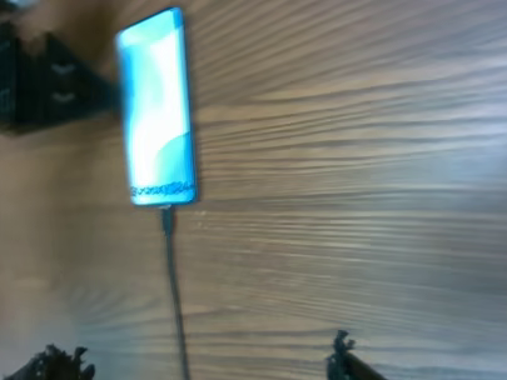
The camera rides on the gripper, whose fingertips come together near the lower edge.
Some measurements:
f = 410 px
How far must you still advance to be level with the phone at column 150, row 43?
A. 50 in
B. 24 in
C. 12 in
C

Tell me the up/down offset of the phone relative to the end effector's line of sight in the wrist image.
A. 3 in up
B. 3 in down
A

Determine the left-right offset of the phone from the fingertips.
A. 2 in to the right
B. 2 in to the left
B

